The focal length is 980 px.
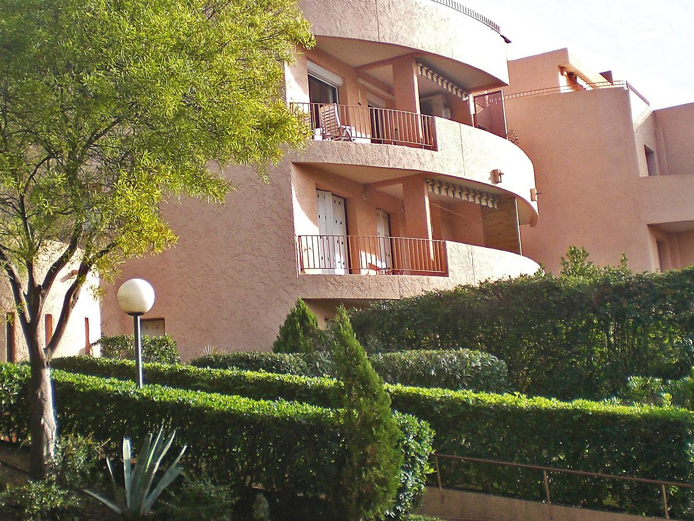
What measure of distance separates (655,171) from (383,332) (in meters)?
14.7

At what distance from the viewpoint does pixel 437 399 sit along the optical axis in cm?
1278

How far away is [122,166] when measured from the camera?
10.7 meters

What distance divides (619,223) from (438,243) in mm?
8054

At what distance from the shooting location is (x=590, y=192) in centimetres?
2887

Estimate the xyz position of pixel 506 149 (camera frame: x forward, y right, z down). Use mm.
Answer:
(25728, 4157, -2907)

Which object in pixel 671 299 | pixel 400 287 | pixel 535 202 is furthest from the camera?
pixel 535 202

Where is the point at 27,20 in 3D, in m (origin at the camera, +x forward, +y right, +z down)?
(9.70, -3.23, -2.43)

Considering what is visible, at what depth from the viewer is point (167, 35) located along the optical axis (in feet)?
33.6

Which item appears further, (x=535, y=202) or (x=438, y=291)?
(x=535, y=202)

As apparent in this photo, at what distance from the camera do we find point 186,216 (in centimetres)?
2157

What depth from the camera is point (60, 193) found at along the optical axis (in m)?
10.3

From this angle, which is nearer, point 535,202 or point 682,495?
point 682,495

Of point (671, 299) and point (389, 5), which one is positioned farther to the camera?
point (389, 5)

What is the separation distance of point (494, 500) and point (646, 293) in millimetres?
7047

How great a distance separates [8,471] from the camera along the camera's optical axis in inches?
455

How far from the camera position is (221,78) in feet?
36.3

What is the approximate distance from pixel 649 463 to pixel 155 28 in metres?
7.82

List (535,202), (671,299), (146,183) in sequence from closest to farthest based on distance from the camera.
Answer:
(146,183), (671,299), (535,202)

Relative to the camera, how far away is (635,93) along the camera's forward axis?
29233mm

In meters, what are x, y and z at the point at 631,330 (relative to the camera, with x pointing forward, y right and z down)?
(18.04, 5.11, 1.25)

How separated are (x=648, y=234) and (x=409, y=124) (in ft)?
29.2

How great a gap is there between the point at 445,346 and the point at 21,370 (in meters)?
8.59
